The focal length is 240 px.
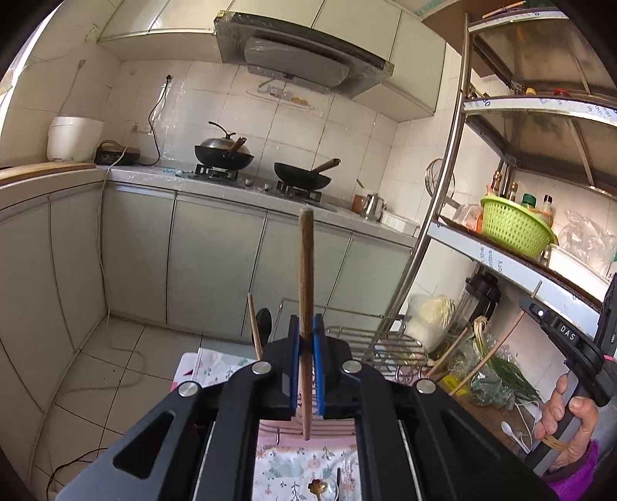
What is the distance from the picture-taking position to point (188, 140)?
1182 mm

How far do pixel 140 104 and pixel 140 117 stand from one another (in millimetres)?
98

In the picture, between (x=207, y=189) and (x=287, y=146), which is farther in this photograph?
(x=287, y=146)

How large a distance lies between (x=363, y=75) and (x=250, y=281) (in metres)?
1.220

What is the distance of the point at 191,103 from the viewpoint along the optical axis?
108.6 centimetres

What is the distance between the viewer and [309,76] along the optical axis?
111.0 cm

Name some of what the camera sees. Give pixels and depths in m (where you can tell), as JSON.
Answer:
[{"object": "table", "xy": [292, 470]}, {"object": "wire dish rack", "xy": [390, 347]}, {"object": "wooden chopstick", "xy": [306, 278], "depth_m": 0.100}, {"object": "shelf", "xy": [513, 265]}]

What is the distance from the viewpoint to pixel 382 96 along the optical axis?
3.598ft

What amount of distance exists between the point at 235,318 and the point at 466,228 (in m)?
1.017

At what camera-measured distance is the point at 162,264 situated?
906 mm

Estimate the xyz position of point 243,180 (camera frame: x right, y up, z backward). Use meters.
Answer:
(-0.325, 0.422, -1.156)

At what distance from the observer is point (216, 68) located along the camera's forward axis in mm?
1025

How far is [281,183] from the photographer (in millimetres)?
1190

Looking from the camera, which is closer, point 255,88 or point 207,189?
point 207,189

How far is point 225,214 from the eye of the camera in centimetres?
89.7

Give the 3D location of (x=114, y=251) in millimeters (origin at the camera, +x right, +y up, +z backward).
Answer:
(-870, 47, -820)

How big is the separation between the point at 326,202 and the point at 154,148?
1141 millimetres
